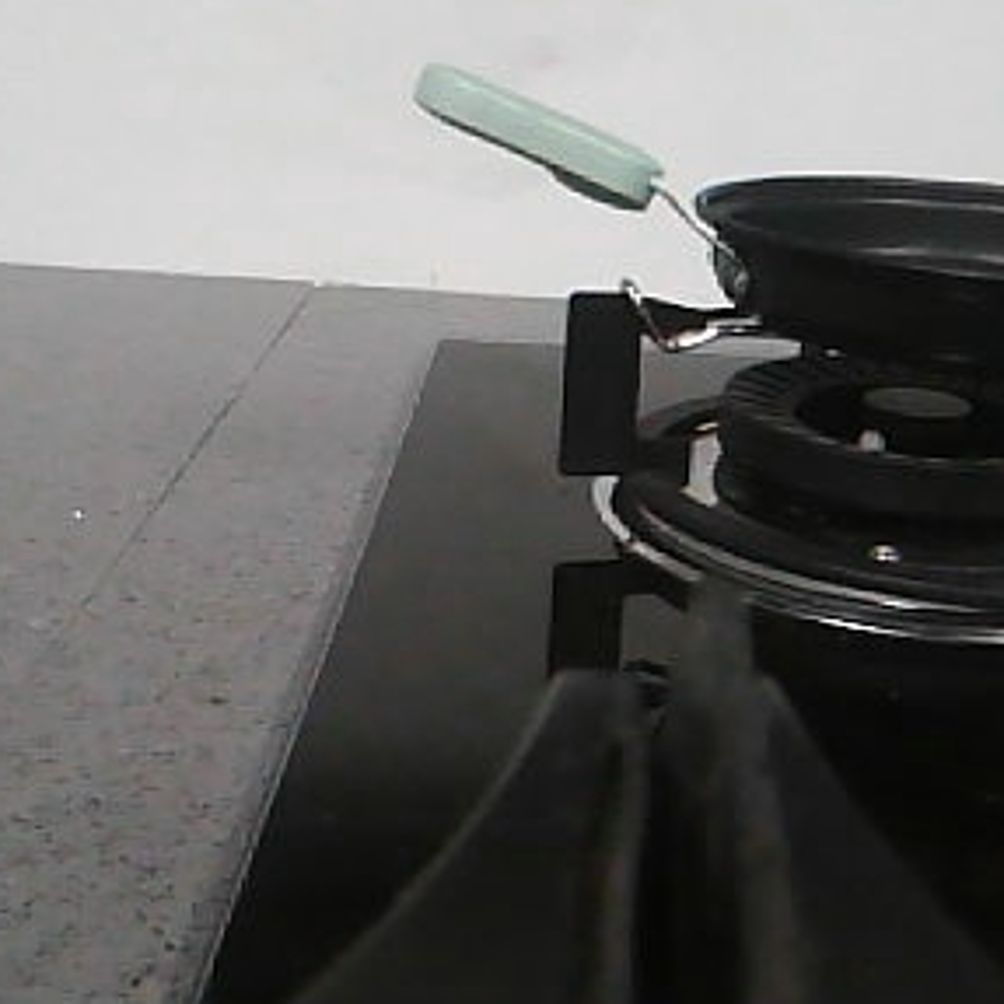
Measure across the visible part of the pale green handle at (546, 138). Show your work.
Real size ≈ 6.5 cm
Endpoints: (419, 75), (657, 194)
Size in pixels = √((657 - 419)² + (194 - 75)²) = 266 px
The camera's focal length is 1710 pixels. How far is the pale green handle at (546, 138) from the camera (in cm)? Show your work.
Depth = focal length × real size / size in pixels = 1710 × 6.5 / 266 = 41.8 cm
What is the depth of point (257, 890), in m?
0.29
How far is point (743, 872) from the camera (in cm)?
9.3
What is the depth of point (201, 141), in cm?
71.3
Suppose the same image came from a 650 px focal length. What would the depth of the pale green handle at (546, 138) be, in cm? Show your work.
Depth = focal length × real size / size in pixels = 650 × 6.5 / 266 = 15.9 cm
